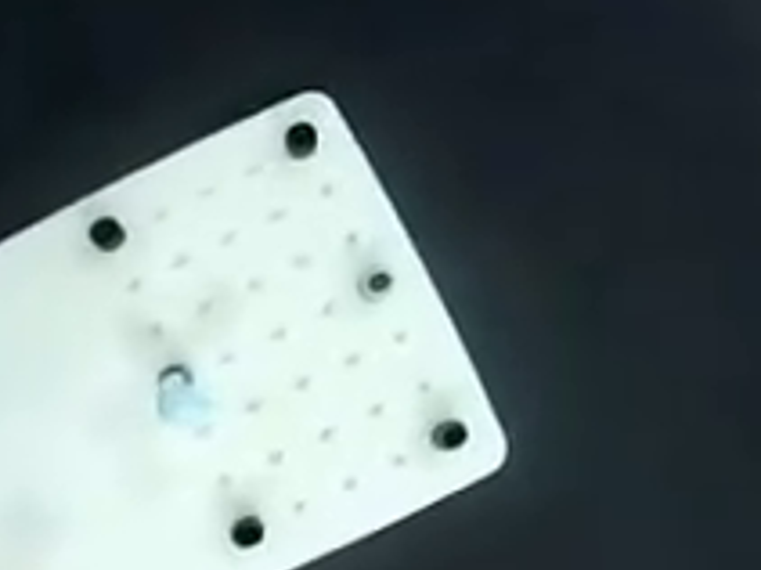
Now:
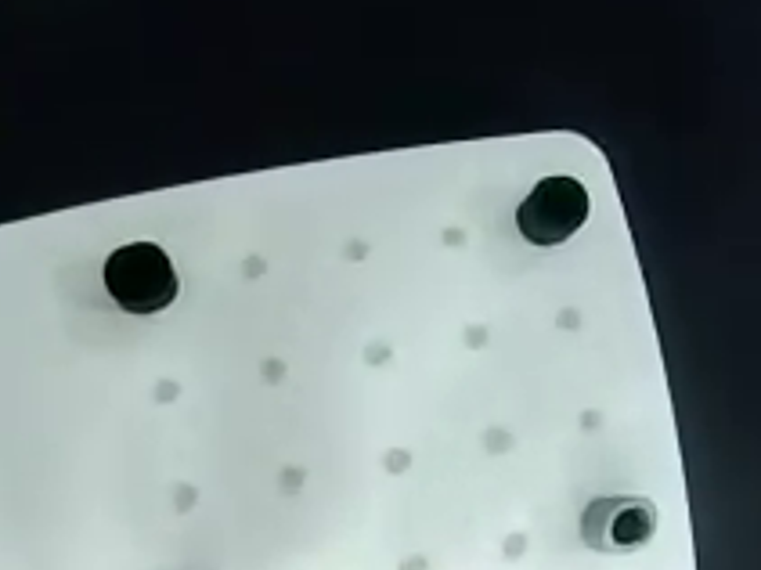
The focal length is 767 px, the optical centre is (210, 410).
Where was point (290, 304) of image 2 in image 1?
[180, 226]
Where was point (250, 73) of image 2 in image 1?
[131, 114]
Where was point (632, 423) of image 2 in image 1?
[375, 234]
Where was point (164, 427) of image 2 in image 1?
[136, 302]
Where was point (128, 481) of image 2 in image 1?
[126, 332]
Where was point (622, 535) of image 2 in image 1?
[376, 290]
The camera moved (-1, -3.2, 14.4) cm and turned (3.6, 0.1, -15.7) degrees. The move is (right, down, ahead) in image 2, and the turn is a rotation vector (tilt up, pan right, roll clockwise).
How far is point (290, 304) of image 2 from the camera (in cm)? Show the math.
Match in image 1: (180, 226)
Lens distortion: small
With the camera's turn undone = (180, 226) rotated by (-3.6, -0.1, 15.7) degrees = (223, 274)
Shift in x = 223 − 290 = -67 px
Pixels from centre = 223 − 210 = 13 px
Depth = (focal length × move right − pixels from centre × move ahead) / shift = (767 × (-1) − 13 × 14.4) / (-67) = (-767 − 187.2) / (-67) = -954.2 / (-67) = 14.2 cm
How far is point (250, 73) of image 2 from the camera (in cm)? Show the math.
Match in image 1: (131, 114)
Lens distortion: too large to triangulate
Depth by eye ≈ 15.4 cm
